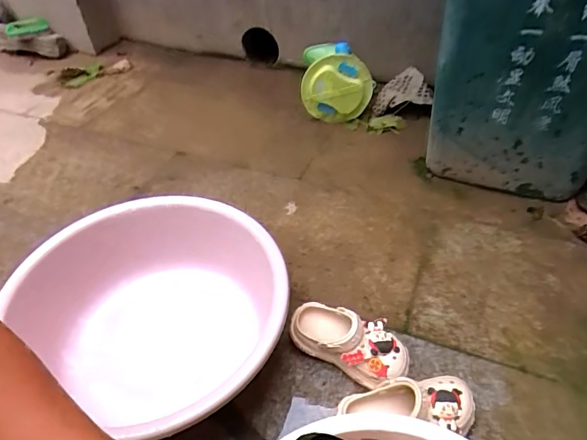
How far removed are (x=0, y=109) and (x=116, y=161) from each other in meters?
0.415

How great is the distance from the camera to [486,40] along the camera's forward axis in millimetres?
704

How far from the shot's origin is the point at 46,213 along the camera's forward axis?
2.966ft

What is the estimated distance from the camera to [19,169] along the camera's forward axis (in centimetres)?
100.1

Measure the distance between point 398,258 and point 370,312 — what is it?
0.410 ft

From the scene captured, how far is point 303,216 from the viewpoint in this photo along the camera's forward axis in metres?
0.857

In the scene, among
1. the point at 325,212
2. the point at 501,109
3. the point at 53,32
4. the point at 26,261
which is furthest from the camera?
the point at 53,32

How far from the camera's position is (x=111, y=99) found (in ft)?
3.963

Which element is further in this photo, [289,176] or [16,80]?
[16,80]

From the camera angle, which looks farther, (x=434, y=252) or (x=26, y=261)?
(x=434, y=252)

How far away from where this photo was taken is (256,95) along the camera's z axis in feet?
4.104

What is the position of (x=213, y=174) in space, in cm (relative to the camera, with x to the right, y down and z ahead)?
(-17.3, -9.8, 95.6)

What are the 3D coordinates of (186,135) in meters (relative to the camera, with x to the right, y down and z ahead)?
(-0.256, -0.202, 1.054)

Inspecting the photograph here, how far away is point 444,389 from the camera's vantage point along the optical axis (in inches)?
21.61

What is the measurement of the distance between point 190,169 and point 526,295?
2.314ft

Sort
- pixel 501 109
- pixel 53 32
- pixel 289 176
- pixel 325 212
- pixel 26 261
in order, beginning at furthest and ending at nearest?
pixel 53 32 → pixel 289 176 → pixel 325 212 → pixel 501 109 → pixel 26 261

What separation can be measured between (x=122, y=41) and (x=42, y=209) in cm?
79.3

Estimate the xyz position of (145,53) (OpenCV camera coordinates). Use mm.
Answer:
(-475, -532, 1423)

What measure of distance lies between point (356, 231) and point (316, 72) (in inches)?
15.96

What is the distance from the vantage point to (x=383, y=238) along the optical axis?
811 millimetres

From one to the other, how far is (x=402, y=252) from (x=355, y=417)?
0.374 metres

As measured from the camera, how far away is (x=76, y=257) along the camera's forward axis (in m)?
0.723

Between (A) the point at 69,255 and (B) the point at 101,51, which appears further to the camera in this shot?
(B) the point at 101,51
